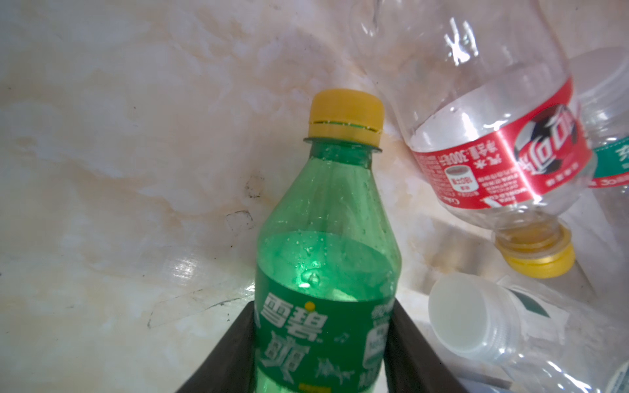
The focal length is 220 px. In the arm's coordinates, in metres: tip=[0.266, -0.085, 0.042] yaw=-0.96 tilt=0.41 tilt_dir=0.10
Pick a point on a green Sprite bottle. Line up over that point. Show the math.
Green Sprite bottle: at (330, 273)
Going straight down, the gripper lands at: (316, 313)
Offset right in the picture ≈ -0.001 m
Offset up in the picture ≈ 0.029 m
Picture right, in the arm's axes = (cos(yaw), sin(yaw)) = (cos(-0.96), sin(-0.96)) = (0.574, -0.819)
Picture up, in the arm's axes = (-sin(yaw), cos(yaw)) = (0.819, 0.574)
Move = offset right × picture right + offset up × picture up = -0.001 × (0.574, -0.819) + 0.029 × (0.819, 0.574) = (0.023, 0.017) m
Target = tip + move = (0.266, -0.085) + (0.023, 0.017) = (0.289, -0.068) m
Distance to move = √(0.023² + 0.017²) = 0.029 m
Lined up already (within 0.02 m)? 0.029 ≥ 0.02, so no
